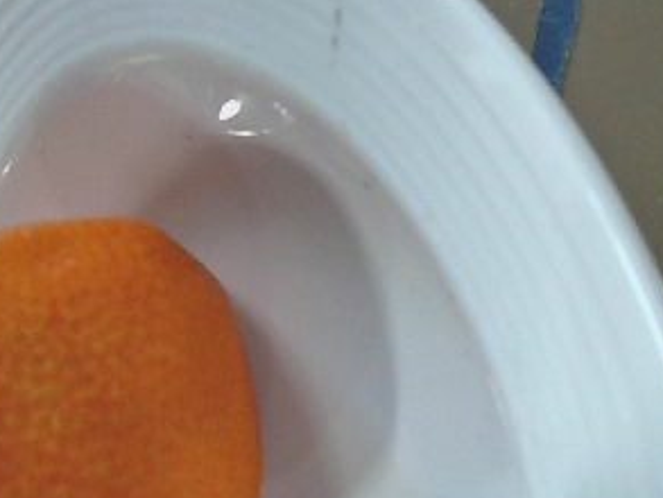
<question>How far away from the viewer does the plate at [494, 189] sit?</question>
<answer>The depth is 12.7 centimetres.</answer>
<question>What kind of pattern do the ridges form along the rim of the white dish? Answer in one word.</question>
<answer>Rings</answer>
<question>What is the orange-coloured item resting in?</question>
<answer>A white dish</answer>
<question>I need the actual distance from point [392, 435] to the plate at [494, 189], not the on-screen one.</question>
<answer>Looks like 6.4 centimetres.</answer>
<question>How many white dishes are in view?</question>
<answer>Just one</answer>
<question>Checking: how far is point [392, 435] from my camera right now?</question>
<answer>Approximately 17.8 centimetres.</answer>
